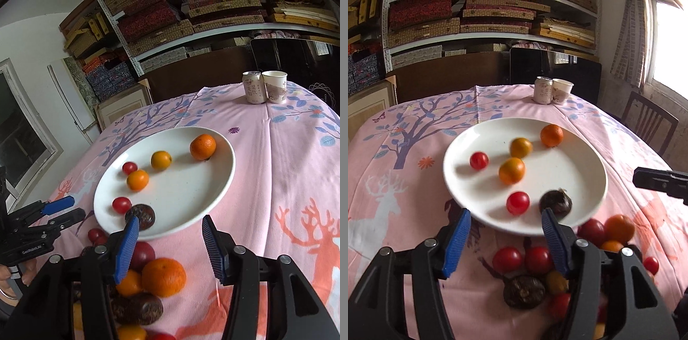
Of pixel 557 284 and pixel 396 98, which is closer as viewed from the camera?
pixel 557 284

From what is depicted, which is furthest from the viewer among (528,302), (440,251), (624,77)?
(624,77)

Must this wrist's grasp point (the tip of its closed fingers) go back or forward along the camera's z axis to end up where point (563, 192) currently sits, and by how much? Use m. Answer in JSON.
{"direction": "forward", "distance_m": 0.060}

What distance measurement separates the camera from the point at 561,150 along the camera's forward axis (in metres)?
0.310

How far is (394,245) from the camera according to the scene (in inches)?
5.71

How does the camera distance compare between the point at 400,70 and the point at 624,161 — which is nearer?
the point at 624,161

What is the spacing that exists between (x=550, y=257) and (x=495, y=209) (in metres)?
0.091

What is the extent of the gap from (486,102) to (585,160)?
0.371 m

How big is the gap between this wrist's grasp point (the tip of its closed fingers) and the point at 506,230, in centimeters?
3.4

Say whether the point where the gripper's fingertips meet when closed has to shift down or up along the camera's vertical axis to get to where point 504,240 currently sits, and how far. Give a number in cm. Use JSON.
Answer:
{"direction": "down", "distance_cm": 4.7}

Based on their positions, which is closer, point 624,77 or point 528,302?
point 528,302

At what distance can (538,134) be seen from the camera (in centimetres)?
33.1

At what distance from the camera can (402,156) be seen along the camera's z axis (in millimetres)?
266

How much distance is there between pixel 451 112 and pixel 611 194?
18.01 inches

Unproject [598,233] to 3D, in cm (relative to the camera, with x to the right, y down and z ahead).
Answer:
(9.3, 7.1, 15.8)

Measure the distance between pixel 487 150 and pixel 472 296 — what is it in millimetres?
232

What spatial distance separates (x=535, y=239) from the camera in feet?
0.602

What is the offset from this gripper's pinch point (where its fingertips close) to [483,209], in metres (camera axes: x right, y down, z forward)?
(-0.032, 0.012, 0.060)

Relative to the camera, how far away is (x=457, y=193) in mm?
184

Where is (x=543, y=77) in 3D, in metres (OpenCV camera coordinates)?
(0.097, -0.328, 0.502)

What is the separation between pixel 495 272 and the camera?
149 millimetres

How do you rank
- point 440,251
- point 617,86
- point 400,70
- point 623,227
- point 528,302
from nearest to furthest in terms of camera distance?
point 440,251 < point 528,302 < point 623,227 < point 400,70 < point 617,86

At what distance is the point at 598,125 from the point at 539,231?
0.394 m

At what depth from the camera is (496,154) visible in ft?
0.933

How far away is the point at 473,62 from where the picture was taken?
94.5cm

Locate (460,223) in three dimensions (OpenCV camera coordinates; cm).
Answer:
(-3.6, 3.4, 9.3)

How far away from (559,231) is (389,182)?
0.278 meters
